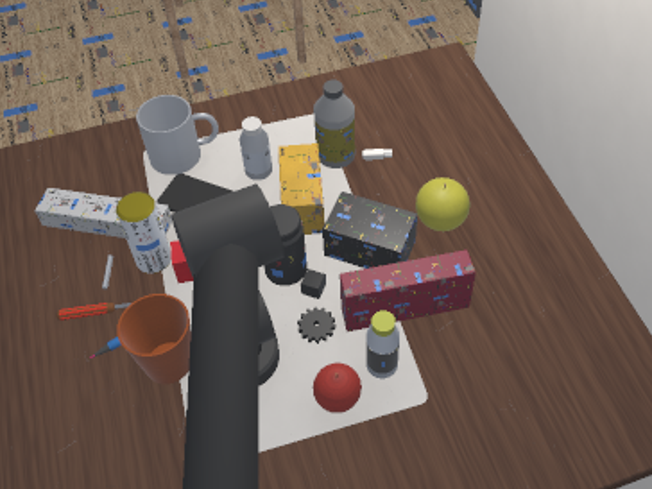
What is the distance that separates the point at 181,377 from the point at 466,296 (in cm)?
40.5

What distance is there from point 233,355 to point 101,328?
1.802 feet

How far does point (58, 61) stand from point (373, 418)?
1.997 metres

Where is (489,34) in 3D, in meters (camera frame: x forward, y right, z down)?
(1.450, 0.308, -0.394)

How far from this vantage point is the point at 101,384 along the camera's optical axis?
110.8 cm

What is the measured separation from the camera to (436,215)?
117.9cm

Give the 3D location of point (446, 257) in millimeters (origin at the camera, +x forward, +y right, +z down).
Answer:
(1091, 167, 17)

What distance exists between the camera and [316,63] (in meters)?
2.570

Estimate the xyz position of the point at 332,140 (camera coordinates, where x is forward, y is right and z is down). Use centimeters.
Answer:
(125.8, 1.0, -16.6)

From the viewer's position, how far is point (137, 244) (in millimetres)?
1143

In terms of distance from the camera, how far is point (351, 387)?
1031 millimetres

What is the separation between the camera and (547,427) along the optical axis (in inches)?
41.01

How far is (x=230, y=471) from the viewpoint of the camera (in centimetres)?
62.1

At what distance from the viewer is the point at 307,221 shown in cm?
120.8

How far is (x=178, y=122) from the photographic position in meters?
1.333
